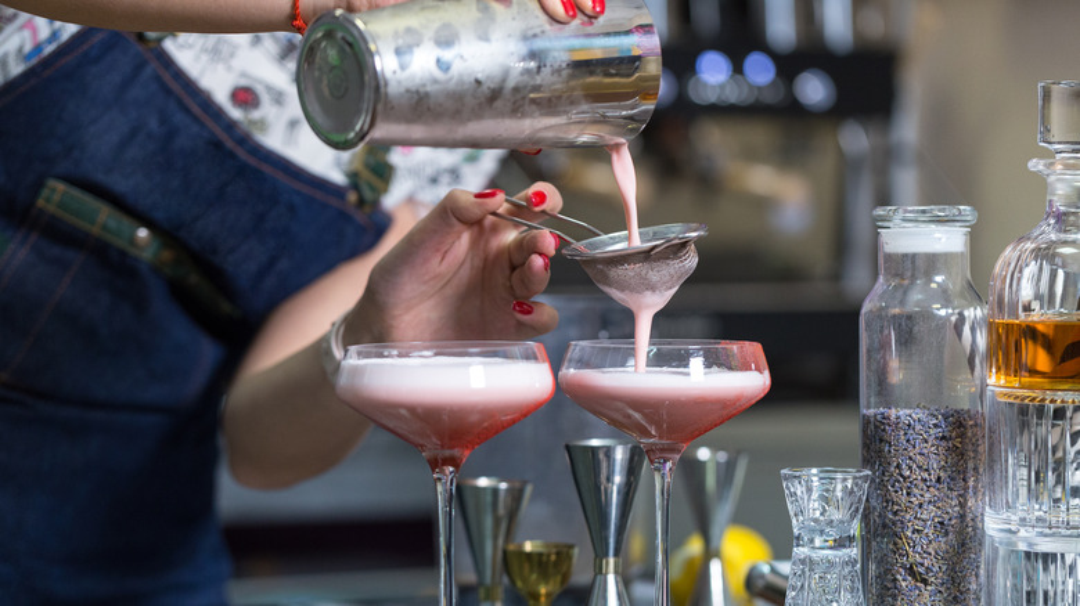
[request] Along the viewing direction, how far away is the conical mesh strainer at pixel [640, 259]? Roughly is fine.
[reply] About 95 centimetres.
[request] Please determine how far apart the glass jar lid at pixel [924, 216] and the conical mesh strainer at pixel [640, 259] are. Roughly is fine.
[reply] About 15 centimetres.
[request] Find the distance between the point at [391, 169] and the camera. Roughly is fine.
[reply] About 128 centimetres.
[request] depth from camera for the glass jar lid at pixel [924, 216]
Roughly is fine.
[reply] About 93 centimetres.
